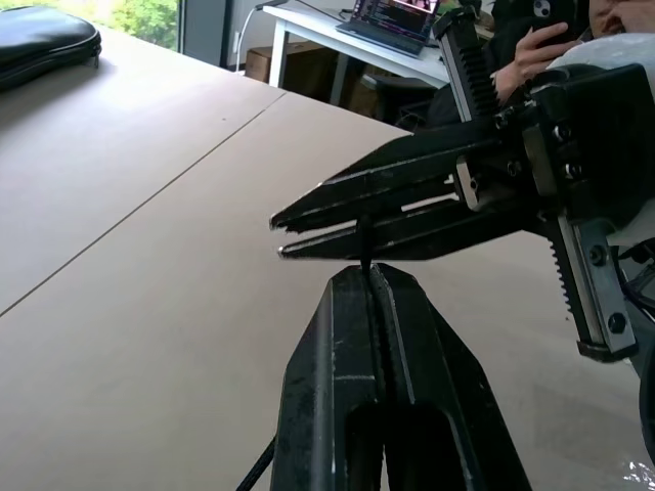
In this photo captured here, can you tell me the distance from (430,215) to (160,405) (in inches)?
6.12

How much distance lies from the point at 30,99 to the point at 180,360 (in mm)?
325

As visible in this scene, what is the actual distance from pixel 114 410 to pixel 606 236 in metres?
0.207

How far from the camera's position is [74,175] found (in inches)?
12.07

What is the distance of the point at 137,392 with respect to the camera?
0.192 metres

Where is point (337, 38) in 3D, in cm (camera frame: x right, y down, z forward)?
(2.7, -64.6, 124.2)

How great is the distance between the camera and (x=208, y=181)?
0.346 m

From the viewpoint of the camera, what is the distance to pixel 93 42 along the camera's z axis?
0.448m

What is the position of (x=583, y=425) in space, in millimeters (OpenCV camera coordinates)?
(155, 108, 243)

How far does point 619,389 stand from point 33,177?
441 mm

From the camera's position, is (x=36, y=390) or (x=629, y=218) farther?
(x=36, y=390)

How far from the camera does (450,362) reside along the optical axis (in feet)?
0.209

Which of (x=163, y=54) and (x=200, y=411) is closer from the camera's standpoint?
(x=200, y=411)

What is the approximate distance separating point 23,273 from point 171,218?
9.8 cm

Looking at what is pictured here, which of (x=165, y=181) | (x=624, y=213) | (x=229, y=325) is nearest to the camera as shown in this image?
(x=624, y=213)

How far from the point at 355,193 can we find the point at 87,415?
16.0cm

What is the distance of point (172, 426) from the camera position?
0.603ft

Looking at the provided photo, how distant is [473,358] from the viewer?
6.6cm

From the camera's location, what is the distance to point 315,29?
1.265 meters

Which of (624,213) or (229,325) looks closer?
(624,213)

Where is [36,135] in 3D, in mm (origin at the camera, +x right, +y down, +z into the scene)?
(-244, -93, 333)

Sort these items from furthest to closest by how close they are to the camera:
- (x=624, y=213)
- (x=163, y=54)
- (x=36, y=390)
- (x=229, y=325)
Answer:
1. (x=163, y=54)
2. (x=229, y=325)
3. (x=36, y=390)
4. (x=624, y=213)

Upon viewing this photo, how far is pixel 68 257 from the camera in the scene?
245 millimetres
